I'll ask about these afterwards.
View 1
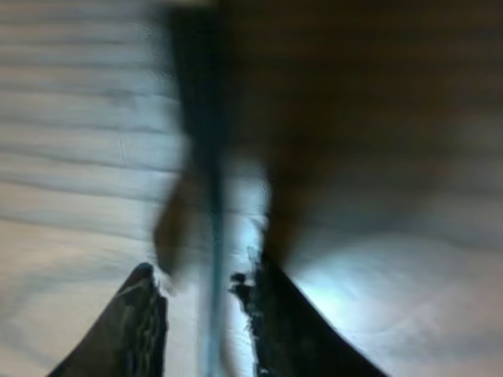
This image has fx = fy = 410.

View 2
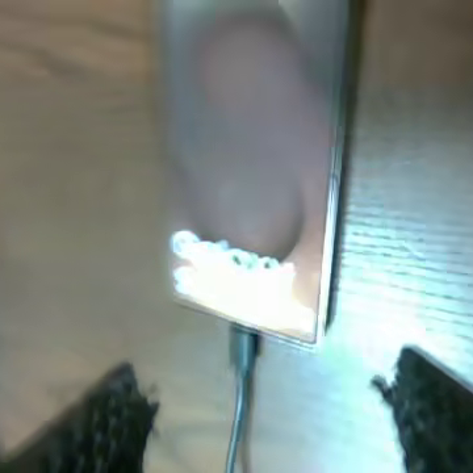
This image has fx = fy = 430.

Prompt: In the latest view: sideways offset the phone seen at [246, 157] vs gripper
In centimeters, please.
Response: 0.4 cm to the left

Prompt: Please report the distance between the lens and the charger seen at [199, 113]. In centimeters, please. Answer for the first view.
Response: about 7.8 cm

